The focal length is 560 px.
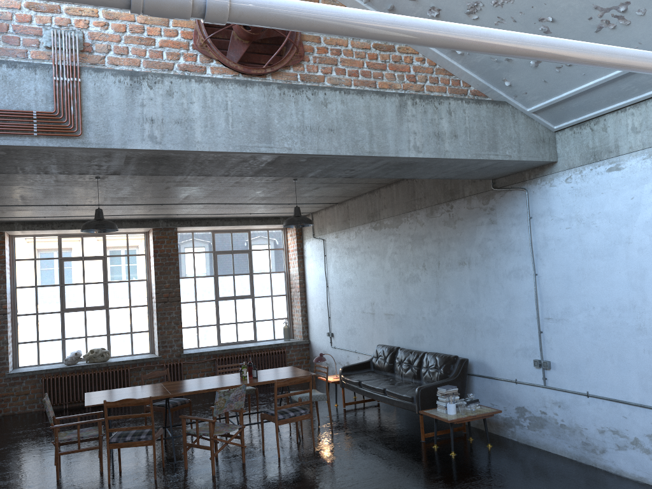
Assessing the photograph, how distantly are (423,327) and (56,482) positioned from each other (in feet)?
18.5

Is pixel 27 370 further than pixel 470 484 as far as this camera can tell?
Yes

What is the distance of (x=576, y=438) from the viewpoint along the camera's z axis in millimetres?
6418

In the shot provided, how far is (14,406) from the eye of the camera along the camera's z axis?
448 inches

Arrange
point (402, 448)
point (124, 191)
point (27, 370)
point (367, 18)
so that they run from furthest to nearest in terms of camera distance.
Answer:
1. point (27, 370)
2. point (124, 191)
3. point (402, 448)
4. point (367, 18)

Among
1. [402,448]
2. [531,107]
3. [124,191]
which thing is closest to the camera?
[531,107]

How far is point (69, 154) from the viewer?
15.4ft

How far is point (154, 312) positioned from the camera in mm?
12965

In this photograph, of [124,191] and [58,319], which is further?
[58,319]

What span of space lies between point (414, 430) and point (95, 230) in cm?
540

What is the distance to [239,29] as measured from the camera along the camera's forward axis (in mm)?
5140

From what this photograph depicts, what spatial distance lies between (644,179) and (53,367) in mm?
11369

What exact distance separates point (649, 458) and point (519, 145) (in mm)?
3463

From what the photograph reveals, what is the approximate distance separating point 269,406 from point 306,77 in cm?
684

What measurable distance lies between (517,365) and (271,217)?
25.9 ft

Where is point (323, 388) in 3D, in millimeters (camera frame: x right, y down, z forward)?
(-47, 3028, 11910)

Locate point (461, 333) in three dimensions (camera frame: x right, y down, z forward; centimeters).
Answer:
(199, 132, 831)

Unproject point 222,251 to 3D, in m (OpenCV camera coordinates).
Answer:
(-2.58, 0.18, 14.10)

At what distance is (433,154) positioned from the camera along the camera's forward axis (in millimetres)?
5846

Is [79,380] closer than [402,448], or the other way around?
[402,448]

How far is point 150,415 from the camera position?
6.81m

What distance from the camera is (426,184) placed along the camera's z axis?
354 inches

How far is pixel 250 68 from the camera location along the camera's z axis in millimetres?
5190
